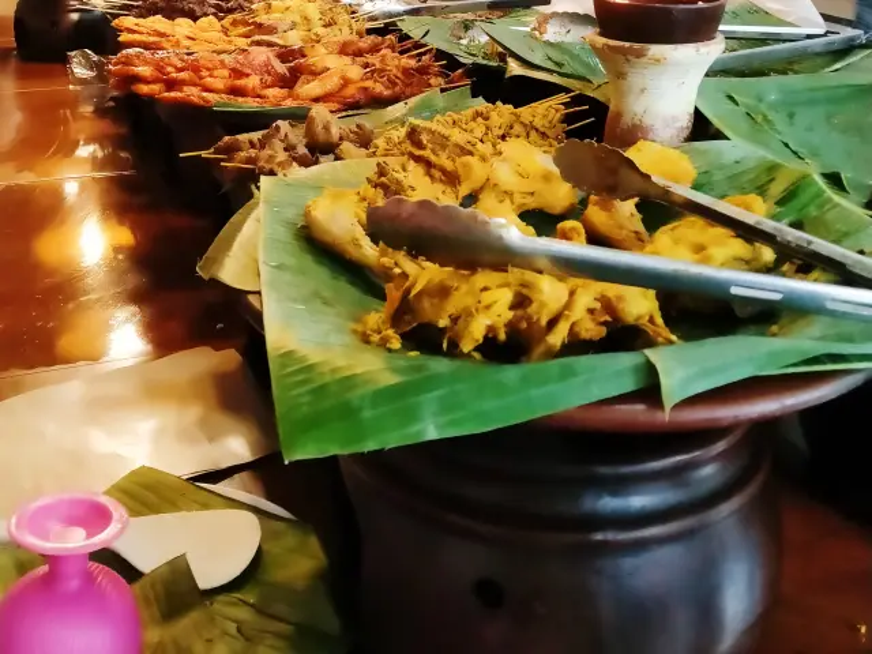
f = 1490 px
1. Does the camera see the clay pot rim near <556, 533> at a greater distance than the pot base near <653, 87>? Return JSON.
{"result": false}
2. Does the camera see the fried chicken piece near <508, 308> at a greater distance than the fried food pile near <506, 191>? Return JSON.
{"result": false}
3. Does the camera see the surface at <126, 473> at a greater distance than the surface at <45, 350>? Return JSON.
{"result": false}
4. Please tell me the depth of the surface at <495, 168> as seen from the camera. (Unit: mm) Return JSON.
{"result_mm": 984}
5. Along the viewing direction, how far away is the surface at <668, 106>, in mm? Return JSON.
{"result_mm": 1130}
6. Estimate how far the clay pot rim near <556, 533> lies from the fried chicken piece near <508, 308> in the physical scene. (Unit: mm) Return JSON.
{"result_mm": 125}
